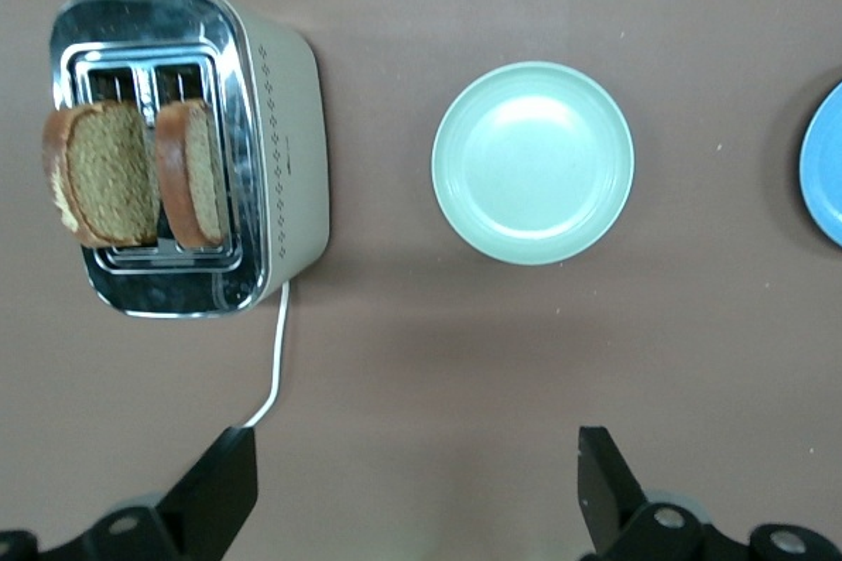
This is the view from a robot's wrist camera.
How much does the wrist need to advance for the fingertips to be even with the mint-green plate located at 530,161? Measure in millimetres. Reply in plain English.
The approach depth from the fingertips to the mint-green plate located at 530,161 is about 407 millimetres.
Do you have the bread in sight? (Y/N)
Y.
